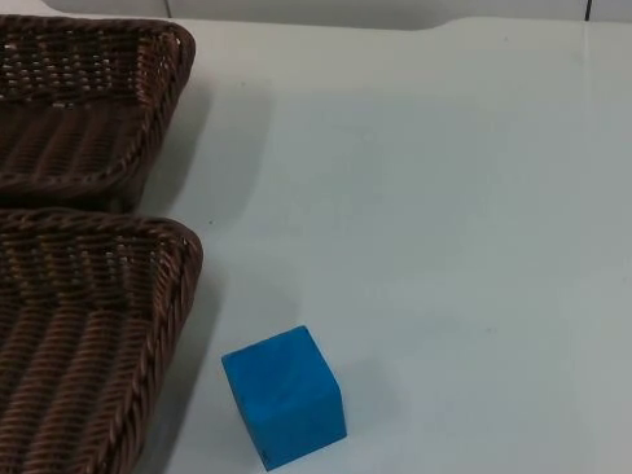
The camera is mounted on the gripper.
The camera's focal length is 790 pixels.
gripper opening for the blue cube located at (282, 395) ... 0.05 metres
